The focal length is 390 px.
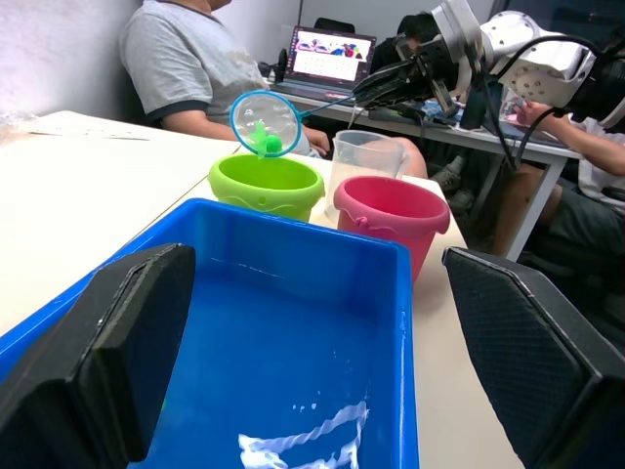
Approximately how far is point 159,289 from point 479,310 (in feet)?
0.213

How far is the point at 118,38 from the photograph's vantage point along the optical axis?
0.847 m

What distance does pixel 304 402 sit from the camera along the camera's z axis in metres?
0.251

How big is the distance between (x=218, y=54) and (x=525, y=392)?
3.519ft

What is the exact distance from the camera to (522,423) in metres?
0.066

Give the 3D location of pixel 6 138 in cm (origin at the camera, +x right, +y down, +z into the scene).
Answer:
(-50.6, -15.6, 62.0)

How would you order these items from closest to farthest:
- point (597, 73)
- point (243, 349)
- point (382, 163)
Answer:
point (243, 349) → point (597, 73) → point (382, 163)

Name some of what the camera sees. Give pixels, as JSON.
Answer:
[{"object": "clear cup", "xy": [367, 156]}]

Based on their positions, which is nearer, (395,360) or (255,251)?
(395,360)

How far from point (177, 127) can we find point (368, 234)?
70.0cm

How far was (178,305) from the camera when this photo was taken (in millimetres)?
84

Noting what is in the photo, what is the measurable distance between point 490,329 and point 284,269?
0.281 metres

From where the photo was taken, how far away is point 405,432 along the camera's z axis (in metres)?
0.168

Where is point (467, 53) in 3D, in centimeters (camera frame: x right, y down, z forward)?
(14.2, -16.9, 35.7)

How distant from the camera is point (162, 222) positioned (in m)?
0.295

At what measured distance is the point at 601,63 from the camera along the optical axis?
0.373 metres

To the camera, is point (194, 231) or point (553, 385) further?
point (194, 231)

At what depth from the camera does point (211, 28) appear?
1.001m
